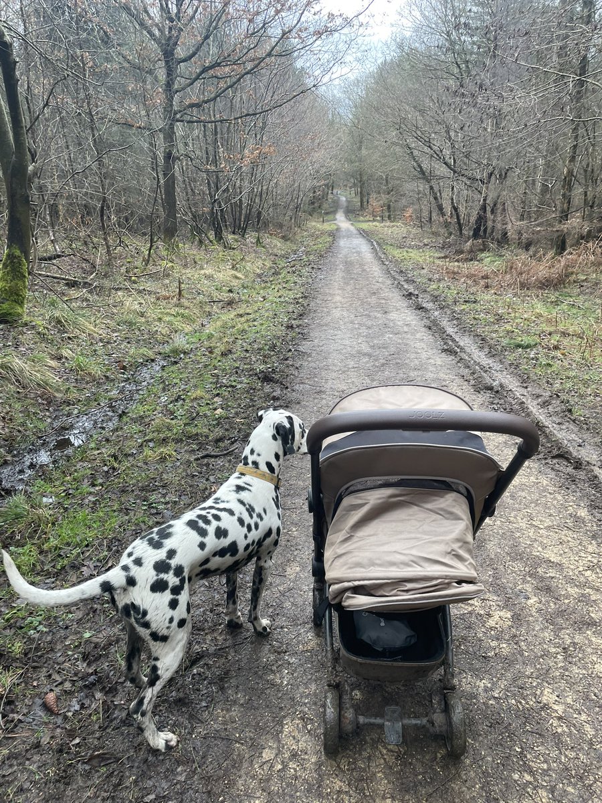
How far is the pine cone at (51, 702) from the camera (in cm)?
268.8
